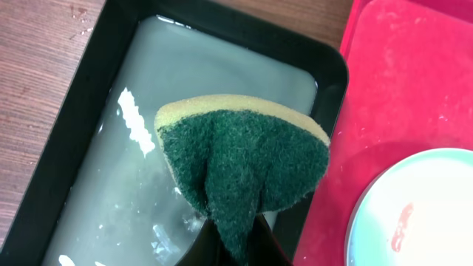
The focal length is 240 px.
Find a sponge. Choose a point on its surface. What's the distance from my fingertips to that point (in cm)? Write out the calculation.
Where the fingertips would meet: at (234, 218), depth ≈ 9.5 cm
Sponge: at (245, 147), depth ≈ 6.7 cm
Ahead = object depth - fingertip depth = 6.7 - 9.5 = -2.8 cm
Right of the fingertips ≈ 0.3 cm
Down from the fingertips ≈ -3.0 cm
Total distance = √(ahead² + right² + down²) = √((-2.8)² + 0.3² + (-3.0)²) = 4.1 cm
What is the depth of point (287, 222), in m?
0.19
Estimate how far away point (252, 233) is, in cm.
7.1
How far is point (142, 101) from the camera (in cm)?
20.7
